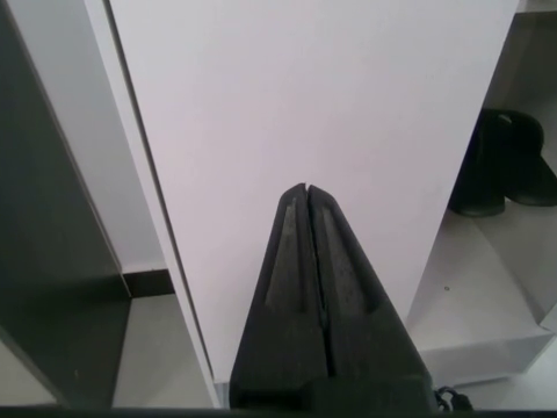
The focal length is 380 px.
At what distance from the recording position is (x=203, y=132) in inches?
10.98

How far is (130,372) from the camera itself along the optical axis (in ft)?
2.242

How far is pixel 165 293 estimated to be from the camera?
806 mm

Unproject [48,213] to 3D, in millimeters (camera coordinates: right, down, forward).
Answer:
(-313, 6, 506)

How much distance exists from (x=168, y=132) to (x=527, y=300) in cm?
60.5

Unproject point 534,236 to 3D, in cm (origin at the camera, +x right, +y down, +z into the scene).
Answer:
(39.5, 4.2, 57.4)

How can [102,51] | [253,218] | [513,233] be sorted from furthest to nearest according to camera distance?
[513,233] → [253,218] → [102,51]

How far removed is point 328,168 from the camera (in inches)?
12.38

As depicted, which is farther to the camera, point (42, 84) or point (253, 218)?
point (42, 84)

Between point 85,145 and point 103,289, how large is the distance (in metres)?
0.258

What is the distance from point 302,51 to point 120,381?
0.668 m

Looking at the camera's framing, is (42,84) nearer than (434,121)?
No

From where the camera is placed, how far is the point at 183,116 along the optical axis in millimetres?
269

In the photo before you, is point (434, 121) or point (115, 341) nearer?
point (434, 121)

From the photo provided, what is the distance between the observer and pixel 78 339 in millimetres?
554

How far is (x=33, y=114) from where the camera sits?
1.610 ft

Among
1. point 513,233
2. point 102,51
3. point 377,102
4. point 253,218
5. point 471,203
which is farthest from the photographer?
point 513,233

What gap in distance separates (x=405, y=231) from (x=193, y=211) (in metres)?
0.207

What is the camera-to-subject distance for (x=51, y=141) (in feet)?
1.755

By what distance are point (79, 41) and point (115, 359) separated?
1.745 ft

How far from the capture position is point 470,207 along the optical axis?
0.427m

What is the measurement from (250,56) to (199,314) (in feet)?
0.954

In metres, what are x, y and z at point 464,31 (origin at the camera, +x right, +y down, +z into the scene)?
(0.127, -0.121, 0.256)
